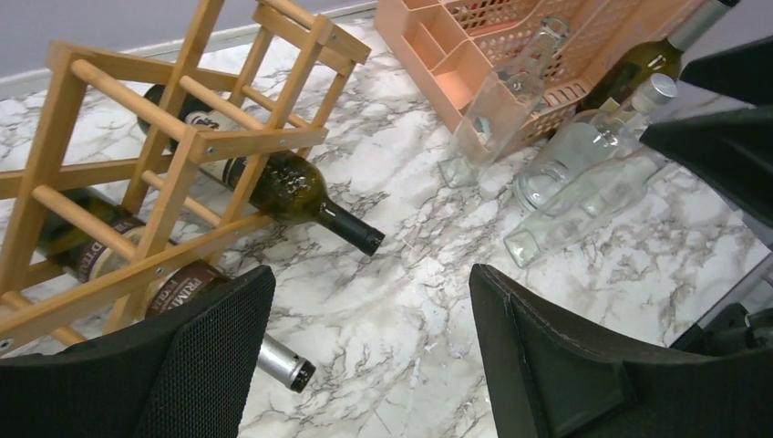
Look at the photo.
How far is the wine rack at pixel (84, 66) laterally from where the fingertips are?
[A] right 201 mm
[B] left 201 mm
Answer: B
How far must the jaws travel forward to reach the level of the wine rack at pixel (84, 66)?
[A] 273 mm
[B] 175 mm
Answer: B
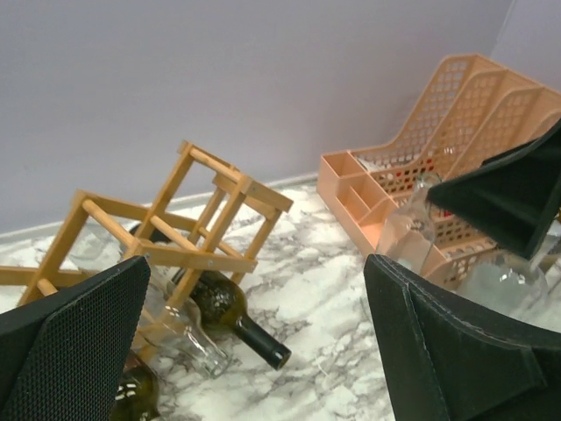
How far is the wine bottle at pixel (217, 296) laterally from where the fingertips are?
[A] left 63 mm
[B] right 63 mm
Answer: A
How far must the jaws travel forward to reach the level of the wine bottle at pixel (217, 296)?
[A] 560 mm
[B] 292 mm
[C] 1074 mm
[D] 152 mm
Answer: D
